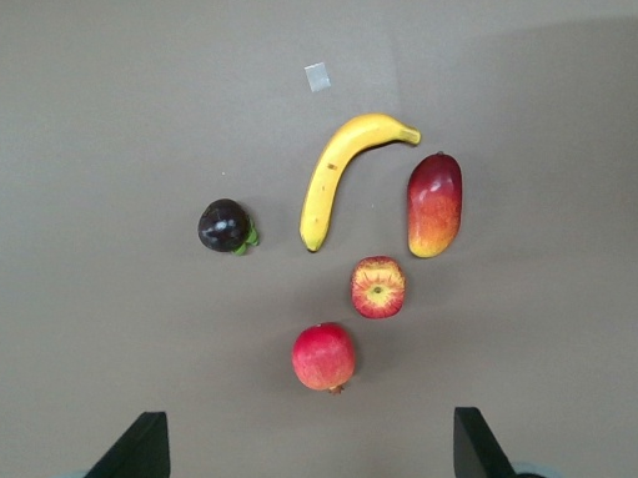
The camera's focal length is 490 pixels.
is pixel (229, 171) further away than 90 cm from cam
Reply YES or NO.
NO

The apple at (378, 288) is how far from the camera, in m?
0.548 m

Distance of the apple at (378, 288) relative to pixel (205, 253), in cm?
22.5 cm

